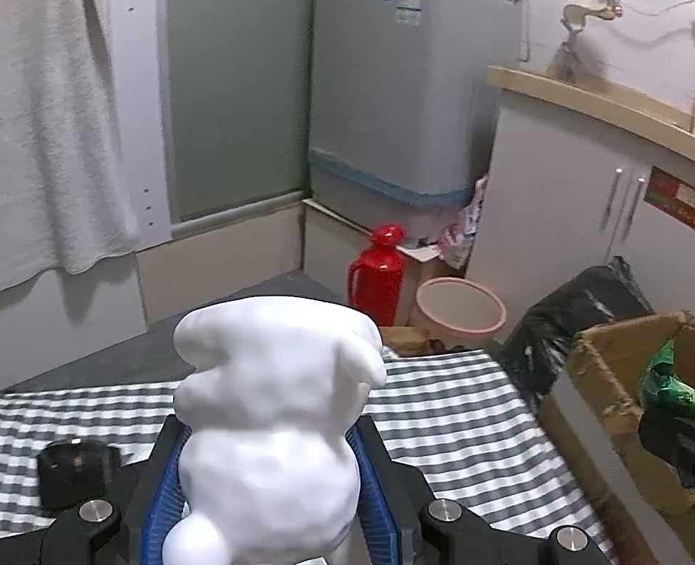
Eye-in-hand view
> What's the camera's distance to point (435,315)? No need to be exact.
The distance from the camera to point (435,315) is 108 cm.
> How far is it from point (435,315) over to the tabletop at (466,420)? No need to be exact.
Taking depth into account, point (435,315) and the tabletop at (466,420) are 70 cm apart.
> What is the direct line distance between point (170,202) and point (426,468)? No need to be exact.
Measured point to point, point (170,202) and point (426,468) are 104 cm apart.
> Say the depth of the tabletop at (466,420). No need to be exact.
The image puts the tabletop at (466,420) at a depth of 39 cm.
> Compute the depth difference, point (293,60) minus point (32,20). No need to be exact.
Along the optical axis, point (293,60) lies beyond point (32,20) by 59 cm.
> how far away is point (170,202) from the camera in this shot
No need to be exact.
In this image, the depth of point (170,202) is roughly 114 cm.
